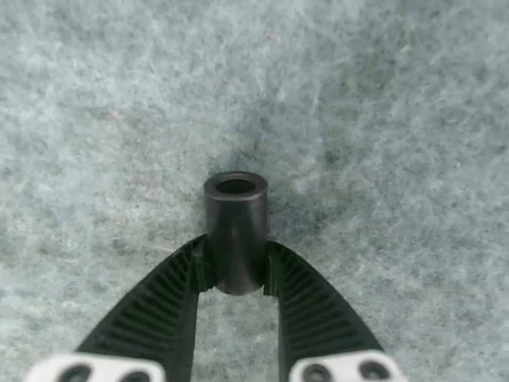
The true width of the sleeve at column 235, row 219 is 2 cm.
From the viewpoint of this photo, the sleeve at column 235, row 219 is 10 cm away.
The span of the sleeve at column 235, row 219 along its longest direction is 4 cm.
